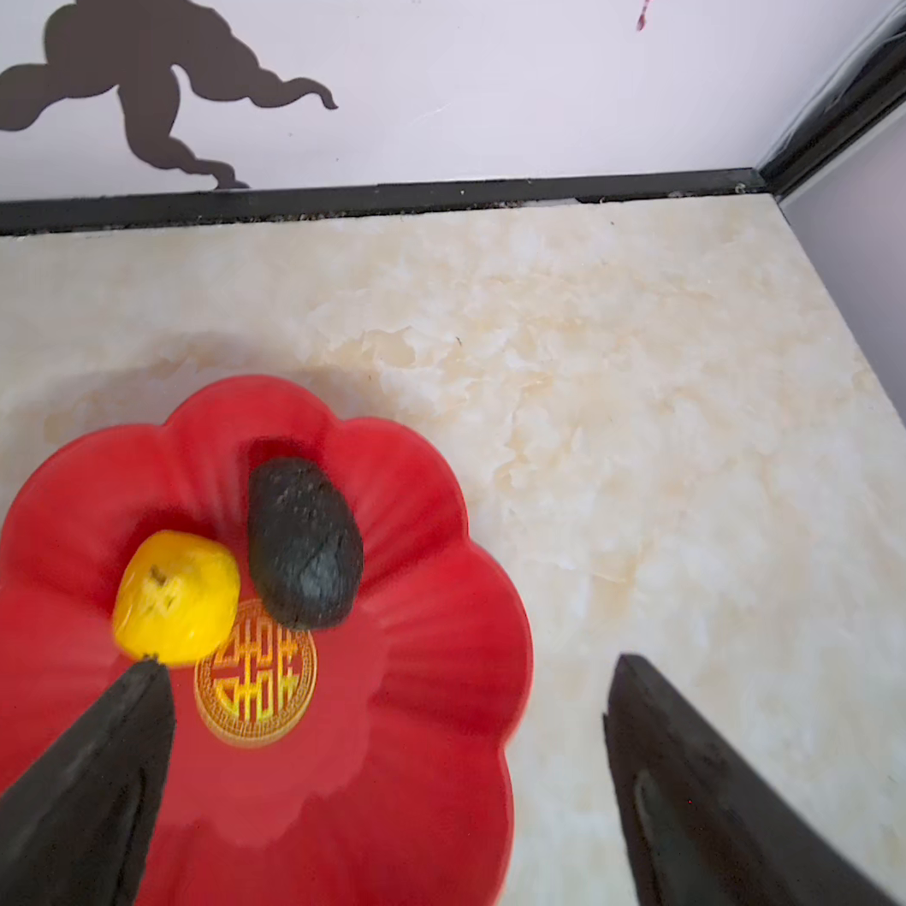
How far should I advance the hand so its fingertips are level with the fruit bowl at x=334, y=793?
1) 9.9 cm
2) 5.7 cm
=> 1
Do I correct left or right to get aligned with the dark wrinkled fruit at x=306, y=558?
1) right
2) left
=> 2
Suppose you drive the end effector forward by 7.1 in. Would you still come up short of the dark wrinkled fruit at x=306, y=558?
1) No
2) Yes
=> 1
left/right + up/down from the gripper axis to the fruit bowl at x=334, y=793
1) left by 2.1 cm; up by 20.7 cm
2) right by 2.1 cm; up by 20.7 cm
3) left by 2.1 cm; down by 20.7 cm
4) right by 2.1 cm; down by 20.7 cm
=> 3
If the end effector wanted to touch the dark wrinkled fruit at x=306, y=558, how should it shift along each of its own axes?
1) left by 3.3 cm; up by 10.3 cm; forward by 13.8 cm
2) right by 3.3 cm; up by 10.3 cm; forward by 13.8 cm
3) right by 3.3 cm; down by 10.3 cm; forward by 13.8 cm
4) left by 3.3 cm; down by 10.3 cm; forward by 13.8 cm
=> 4
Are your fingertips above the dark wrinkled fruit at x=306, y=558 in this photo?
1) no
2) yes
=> 1
